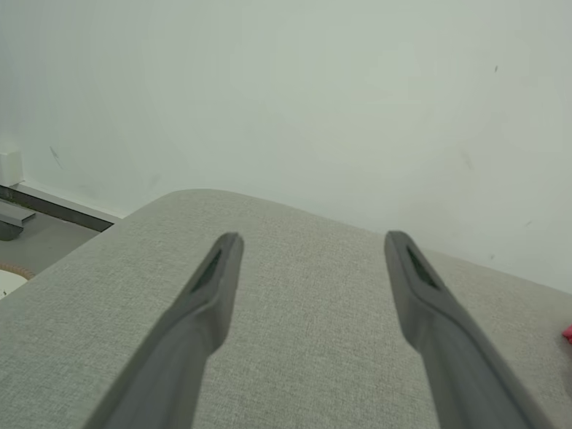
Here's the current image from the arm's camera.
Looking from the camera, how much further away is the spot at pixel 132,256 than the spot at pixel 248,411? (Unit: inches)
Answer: 4.7
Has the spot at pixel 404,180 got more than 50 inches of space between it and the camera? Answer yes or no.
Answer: No.
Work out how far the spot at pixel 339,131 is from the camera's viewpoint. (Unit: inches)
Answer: 27.0
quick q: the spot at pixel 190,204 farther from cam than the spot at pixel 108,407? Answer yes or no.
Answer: Yes.
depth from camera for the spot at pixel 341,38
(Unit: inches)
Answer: 24.1
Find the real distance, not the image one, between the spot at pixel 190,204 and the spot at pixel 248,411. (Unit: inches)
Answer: 11.4
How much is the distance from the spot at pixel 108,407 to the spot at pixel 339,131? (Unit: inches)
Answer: 26.2
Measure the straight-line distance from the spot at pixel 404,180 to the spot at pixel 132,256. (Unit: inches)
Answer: 20.7
